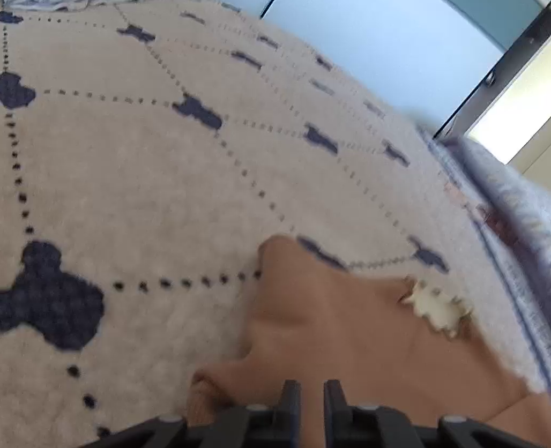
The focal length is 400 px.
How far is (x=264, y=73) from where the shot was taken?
650mm

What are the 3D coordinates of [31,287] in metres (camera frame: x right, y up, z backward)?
(-0.119, -0.025, -0.167)

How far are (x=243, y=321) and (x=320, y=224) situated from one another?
0.169 m

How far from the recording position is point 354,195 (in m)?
0.479

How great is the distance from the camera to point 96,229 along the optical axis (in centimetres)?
21.9

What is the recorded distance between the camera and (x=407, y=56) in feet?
4.784

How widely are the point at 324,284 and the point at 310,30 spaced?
4.733 feet

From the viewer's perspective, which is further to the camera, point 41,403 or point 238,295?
point 238,295

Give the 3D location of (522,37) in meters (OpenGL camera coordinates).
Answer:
(0.995, 0.845, -1.325)

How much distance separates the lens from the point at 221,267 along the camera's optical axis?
25.0 centimetres

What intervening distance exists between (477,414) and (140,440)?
278 mm

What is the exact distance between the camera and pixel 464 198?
2.568 ft

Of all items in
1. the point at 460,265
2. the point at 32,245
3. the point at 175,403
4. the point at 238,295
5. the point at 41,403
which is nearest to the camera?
the point at 41,403

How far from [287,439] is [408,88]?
1.656 m

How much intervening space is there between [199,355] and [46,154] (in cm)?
17.7

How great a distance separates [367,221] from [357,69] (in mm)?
1256

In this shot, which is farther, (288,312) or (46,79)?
(46,79)

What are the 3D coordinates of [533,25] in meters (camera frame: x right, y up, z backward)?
(1.036, 0.902, -1.284)

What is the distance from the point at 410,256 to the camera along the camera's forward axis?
436mm

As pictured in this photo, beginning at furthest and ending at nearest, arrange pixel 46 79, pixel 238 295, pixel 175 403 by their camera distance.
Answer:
pixel 46 79, pixel 238 295, pixel 175 403

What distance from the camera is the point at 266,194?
35.8 centimetres

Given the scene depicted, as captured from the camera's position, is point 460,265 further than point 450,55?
No

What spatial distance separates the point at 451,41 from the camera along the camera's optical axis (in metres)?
1.395
